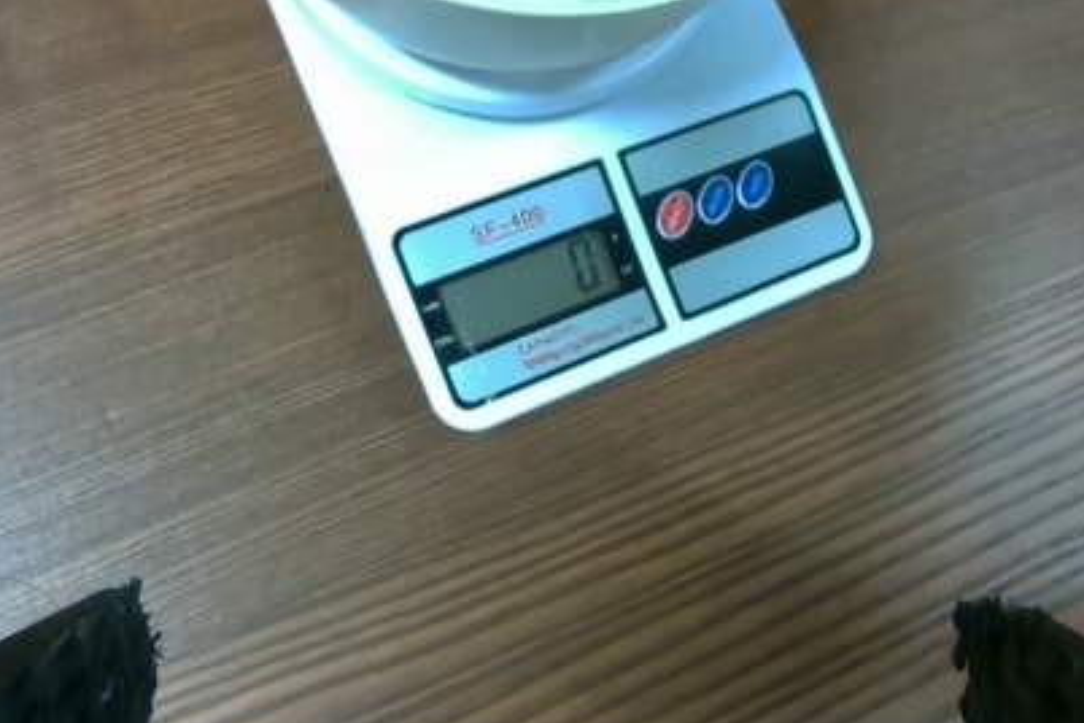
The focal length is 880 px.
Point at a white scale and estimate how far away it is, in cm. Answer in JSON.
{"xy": [605, 209], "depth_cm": 26.3}
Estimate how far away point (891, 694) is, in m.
0.276
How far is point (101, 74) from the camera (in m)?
0.264
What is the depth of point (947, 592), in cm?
28.6
